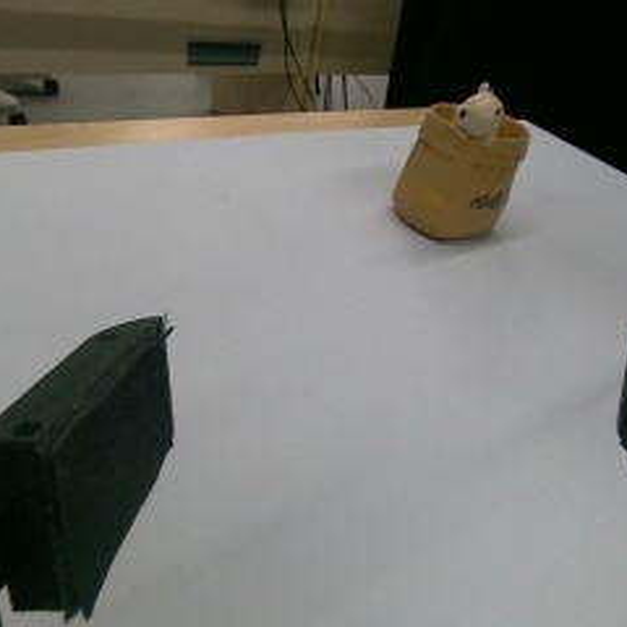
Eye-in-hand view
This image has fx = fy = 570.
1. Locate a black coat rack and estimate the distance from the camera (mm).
not found
2. Point to the cup, then give the depth in mm.
column 463, row 178, 376 mm
